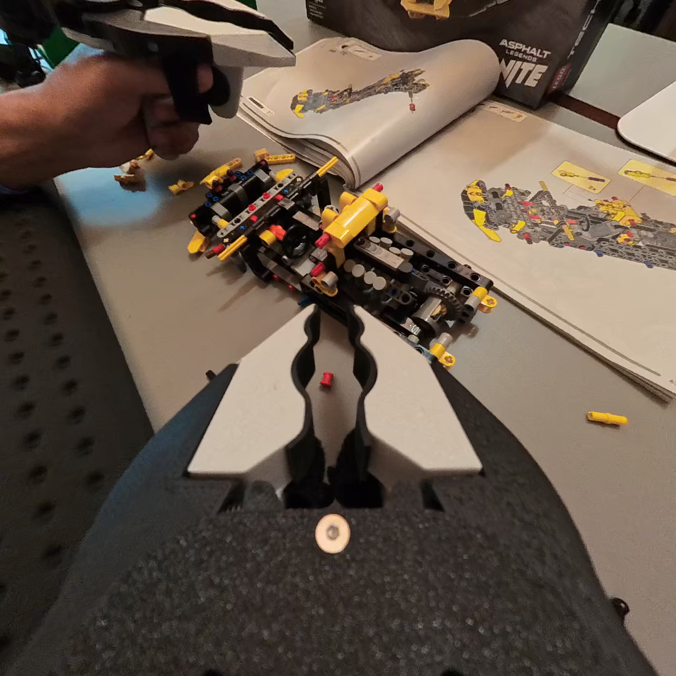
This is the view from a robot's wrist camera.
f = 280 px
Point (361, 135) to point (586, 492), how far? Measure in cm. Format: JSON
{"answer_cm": 28.8}
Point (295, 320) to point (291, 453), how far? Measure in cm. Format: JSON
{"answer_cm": 6.1}
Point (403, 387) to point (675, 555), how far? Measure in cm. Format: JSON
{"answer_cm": 16.8}
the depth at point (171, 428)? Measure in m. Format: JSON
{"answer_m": 0.073}
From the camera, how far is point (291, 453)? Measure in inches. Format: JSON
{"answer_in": 2.7}
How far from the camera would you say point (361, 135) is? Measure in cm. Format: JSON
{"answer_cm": 23.9}
